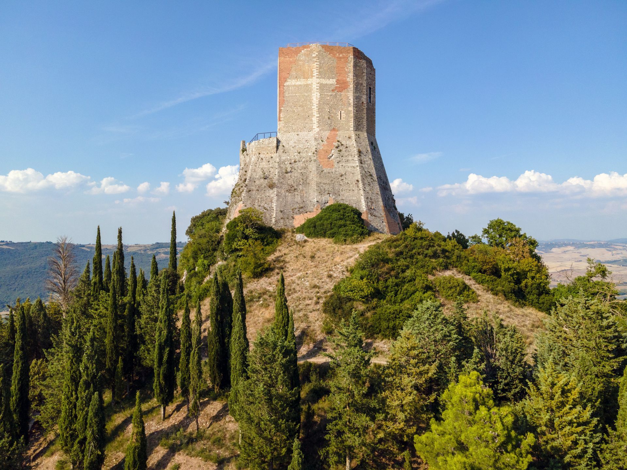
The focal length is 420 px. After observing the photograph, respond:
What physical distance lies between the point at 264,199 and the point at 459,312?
68.3 ft

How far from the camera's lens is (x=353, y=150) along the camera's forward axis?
123 ft

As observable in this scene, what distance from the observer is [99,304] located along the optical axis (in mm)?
28625

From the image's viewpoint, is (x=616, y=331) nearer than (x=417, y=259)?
Yes

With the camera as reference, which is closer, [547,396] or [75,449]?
[547,396]

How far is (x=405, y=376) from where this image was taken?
57.1ft

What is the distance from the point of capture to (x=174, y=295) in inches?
1425

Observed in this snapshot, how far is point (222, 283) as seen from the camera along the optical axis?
81.6ft

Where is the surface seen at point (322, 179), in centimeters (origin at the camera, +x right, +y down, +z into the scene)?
(80, -496, 3694)

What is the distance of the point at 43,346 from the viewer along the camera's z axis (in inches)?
1184

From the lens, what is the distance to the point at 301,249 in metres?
33.5

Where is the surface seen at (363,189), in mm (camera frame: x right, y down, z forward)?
(4375, -3974, 36656)

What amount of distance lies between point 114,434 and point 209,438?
219 inches

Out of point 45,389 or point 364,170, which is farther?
point 364,170

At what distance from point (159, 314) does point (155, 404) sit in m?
4.88

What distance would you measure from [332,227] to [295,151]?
8472mm

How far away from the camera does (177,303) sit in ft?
107

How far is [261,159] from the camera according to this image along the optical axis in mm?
38500

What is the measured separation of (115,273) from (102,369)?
9.73 m

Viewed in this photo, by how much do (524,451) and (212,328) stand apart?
15519 mm

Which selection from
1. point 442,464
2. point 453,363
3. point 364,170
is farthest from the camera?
point 364,170

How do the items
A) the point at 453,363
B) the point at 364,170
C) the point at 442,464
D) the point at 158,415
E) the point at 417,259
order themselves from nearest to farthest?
the point at 442,464 → the point at 453,363 → the point at 158,415 → the point at 417,259 → the point at 364,170

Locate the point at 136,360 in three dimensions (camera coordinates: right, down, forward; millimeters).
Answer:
(-10675, 7566, 25141)
